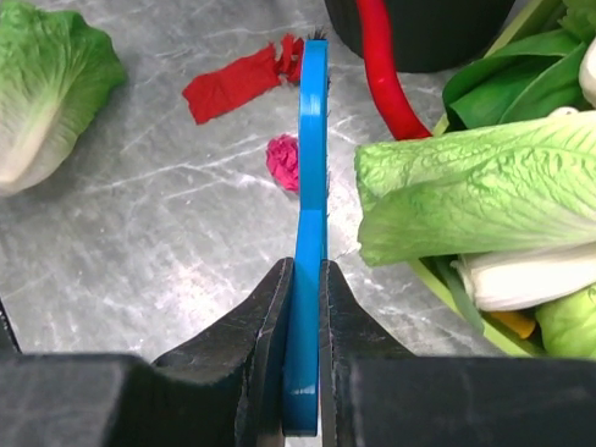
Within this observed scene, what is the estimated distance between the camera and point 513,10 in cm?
45.7

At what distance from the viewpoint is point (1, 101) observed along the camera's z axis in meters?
0.426

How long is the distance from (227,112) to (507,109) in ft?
0.886

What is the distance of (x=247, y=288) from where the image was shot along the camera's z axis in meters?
0.438

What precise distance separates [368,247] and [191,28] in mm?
350

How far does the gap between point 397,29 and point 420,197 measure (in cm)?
16.3

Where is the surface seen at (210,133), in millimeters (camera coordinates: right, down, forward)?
(-87, -89, 481)

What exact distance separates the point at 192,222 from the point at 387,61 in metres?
0.245

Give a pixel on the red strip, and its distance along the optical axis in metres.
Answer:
(239, 83), 0.486 metres

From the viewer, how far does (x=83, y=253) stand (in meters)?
0.474

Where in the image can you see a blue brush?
(310, 203)

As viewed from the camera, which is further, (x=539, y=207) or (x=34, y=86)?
(x=34, y=86)

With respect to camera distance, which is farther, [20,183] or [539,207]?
[20,183]

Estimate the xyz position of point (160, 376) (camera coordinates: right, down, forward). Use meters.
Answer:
(-0.011, 0.012, 0.038)

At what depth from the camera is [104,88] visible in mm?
487

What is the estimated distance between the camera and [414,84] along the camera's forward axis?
17.99 inches

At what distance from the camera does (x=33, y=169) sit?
44.5 centimetres

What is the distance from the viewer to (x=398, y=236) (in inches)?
11.33
